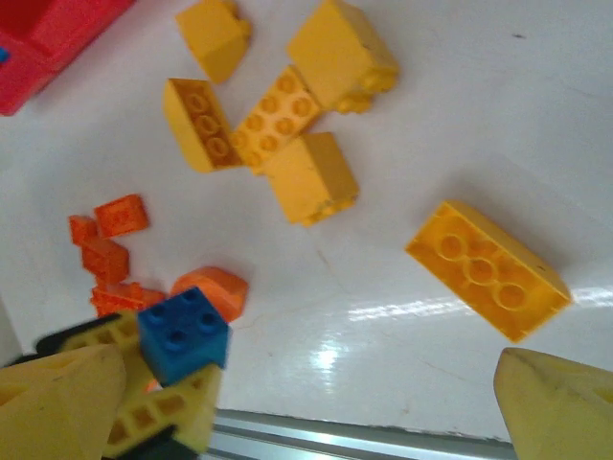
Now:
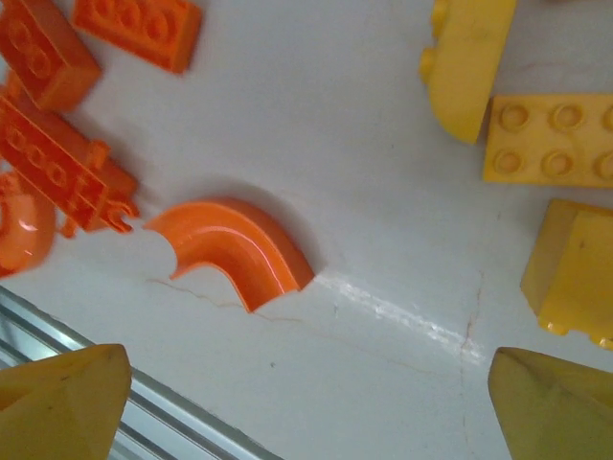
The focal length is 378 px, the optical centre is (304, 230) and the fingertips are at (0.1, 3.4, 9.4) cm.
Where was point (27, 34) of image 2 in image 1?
[91, 256]
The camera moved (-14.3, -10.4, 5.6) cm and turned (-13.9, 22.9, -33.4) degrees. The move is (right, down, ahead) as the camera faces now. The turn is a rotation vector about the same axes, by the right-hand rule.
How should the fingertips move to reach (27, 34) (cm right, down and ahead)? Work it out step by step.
Same point in image 1: (91, 256)
Lens distortion: small
Without the rotation = (91, 256) rotated by (13.9, -22.9, 33.4) degrees = (-134, -84)
Disparity in x = -134 − 27 = -161 px
Pixels from centre = -134 − 304 = -438 px
Depth = (focal length × move right − pixels from centre × move ahead) ÷ disparity = (378 × (-14.3) − (-438) × 5.6) ÷ (-161) = (-5405.4 − (-2452.8)) ÷ (-161) = -2952.6 ÷ (-161) = 18.3 cm
Right of the camera ≈ -13.6 cm
Down from the camera ≈ -9.5 cm
Offset = (right, down, depth) − fingertips = (-13.6, -9.5, 18.3) − (0.1, 3.4, 9.4) = (-13.7, -12.9, 8.9) cm
If I closed now, would that point be between the fingertips? no
